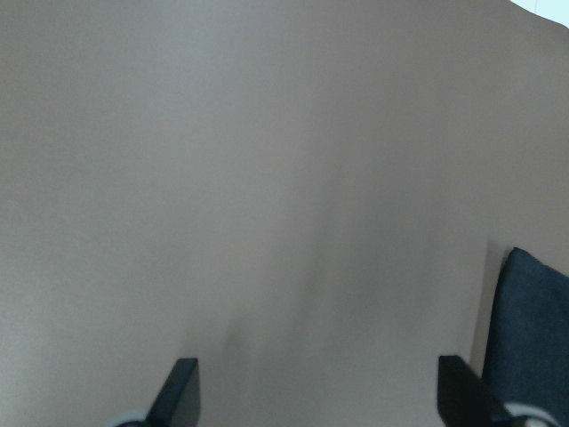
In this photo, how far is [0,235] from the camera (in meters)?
0.187

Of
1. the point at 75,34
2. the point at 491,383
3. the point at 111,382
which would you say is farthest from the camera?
the point at 491,383

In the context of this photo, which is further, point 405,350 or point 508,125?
point 508,125

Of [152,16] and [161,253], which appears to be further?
[152,16]

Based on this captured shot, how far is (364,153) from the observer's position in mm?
265

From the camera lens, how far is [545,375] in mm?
265

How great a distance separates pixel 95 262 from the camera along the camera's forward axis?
0.639 ft

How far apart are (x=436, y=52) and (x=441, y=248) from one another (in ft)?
0.514

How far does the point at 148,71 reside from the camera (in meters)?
0.236

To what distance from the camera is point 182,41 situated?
0.249 meters

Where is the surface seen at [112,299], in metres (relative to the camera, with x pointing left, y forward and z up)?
(0.080, 0.191, -0.039)

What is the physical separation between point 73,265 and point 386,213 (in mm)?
175

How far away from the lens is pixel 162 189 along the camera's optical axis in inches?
8.52

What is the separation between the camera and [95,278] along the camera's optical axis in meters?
0.192

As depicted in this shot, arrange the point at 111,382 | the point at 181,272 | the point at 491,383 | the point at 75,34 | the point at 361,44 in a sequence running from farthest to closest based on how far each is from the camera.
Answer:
the point at 361,44
the point at 491,383
the point at 75,34
the point at 181,272
the point at 111,382

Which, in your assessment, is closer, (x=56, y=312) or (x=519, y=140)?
(x=56, y=312)

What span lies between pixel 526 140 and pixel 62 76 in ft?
1.054

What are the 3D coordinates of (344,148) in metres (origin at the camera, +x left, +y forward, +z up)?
(-0.038, 0.262, 0.043)

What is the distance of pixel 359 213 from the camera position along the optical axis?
0.819 feet

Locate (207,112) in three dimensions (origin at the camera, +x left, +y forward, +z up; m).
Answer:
(0.045, 0.240, 0.060)

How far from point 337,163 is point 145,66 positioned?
126 mm

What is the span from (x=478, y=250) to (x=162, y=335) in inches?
7.95

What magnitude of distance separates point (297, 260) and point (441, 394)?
4.23 inches
